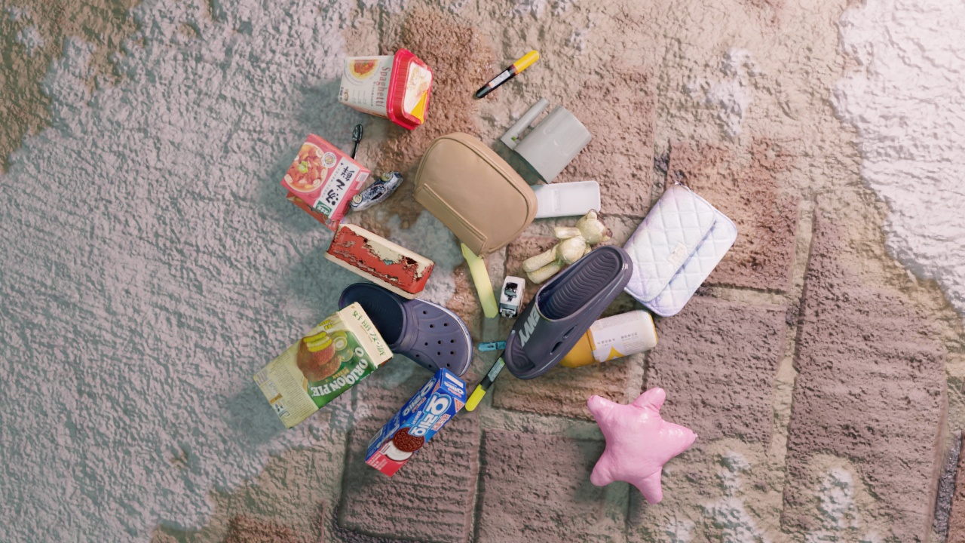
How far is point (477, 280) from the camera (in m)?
1.170
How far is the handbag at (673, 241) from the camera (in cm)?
110.9
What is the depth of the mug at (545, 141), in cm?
113.3
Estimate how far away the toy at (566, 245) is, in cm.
114.2
